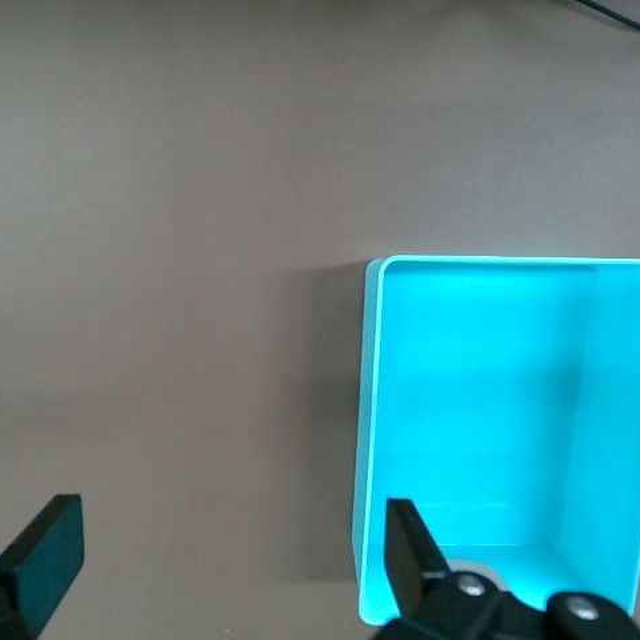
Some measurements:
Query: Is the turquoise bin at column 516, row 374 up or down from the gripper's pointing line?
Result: down
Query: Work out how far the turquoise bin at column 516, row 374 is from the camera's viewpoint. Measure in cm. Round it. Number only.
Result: 51
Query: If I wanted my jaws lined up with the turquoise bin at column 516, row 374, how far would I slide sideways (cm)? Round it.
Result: 25 right
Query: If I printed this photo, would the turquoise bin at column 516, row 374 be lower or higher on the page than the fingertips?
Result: higher
